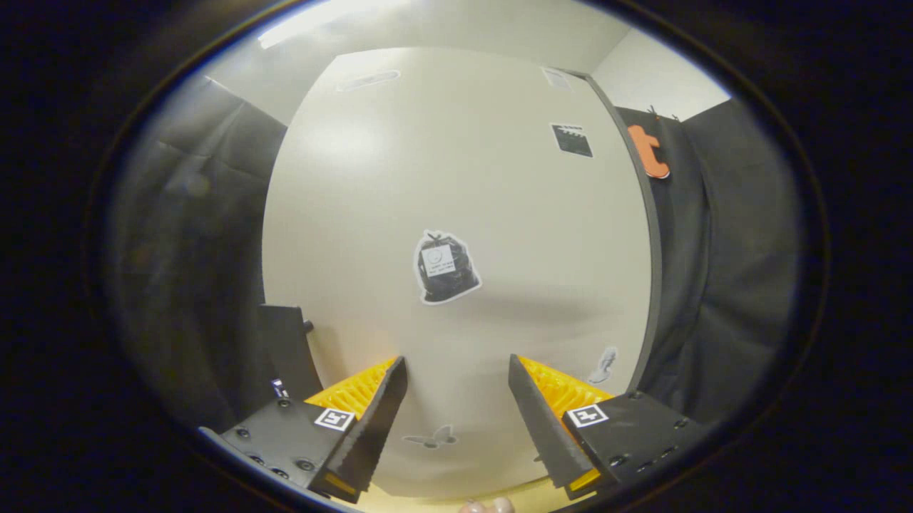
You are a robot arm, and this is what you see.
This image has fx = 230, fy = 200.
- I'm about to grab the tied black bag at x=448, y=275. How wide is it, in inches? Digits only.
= 1.4
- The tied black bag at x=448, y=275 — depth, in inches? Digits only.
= 5.8
